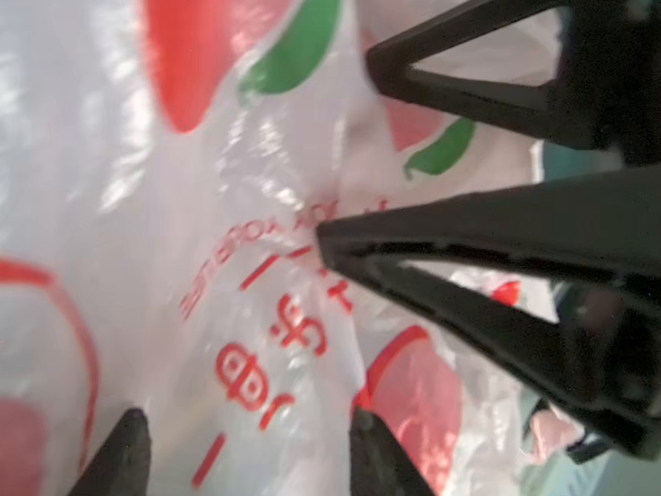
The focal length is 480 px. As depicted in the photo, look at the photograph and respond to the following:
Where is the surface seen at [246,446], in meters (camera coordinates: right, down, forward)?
(-0.021, 0.043, 0.118)

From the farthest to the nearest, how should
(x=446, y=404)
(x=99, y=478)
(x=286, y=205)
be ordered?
(x=446, y=404)
(x=286, y=205)
(x=99, y=478)

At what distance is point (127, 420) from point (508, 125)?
0.141m

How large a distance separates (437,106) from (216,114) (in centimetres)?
8.5

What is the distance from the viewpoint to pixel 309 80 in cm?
12.8

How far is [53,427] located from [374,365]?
0.089 meters

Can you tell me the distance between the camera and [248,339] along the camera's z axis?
0.122m

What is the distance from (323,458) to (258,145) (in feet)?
0.249

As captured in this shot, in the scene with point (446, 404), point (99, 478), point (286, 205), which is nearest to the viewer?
point (99, 478)

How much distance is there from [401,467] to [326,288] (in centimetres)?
6.2

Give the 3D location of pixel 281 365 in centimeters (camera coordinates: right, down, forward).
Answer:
(-1.3, 2.7, 12.7)

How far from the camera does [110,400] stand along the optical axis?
100mm

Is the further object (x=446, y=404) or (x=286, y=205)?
(x=446, y=404)

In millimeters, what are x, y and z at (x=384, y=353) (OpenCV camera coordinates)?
(15, 28, 154)

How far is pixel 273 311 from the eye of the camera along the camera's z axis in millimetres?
129

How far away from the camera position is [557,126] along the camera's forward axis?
16.6 centimetres

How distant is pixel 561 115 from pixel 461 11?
1.84 inches

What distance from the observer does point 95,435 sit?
98 millimetres

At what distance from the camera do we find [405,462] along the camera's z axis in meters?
0.086

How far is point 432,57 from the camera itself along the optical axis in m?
0.165

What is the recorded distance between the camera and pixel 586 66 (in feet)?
0.499

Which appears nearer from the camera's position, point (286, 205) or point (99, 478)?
point (99, 478)
